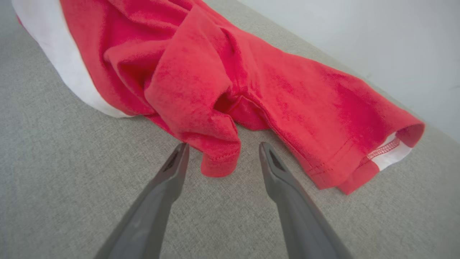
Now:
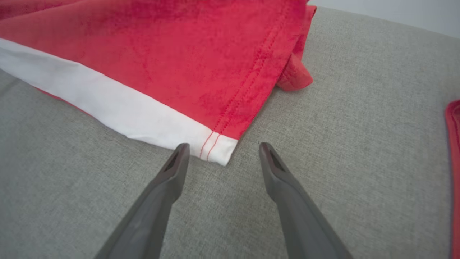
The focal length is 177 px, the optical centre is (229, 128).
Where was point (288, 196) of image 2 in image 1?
on the gripper
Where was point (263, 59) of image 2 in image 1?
moved
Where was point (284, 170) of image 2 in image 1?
on the gripper
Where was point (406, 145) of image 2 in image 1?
out of view
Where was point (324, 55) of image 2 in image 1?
[420, 206]
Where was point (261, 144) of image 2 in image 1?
on the gripper
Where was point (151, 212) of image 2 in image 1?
on the gripper
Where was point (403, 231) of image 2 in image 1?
out of view
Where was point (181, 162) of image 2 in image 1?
on the gripper
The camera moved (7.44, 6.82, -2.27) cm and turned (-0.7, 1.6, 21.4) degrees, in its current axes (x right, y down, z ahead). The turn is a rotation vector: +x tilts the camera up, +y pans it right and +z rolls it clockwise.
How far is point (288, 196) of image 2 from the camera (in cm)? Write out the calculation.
Match in image 1: it moves with the camera, so can't triangulate
Depth by eye ≈ 7.2 cm
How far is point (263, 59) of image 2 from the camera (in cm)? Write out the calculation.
Match in image 1: it moved, so can't triangulate
Depth by eye ≈ 11.0 cm
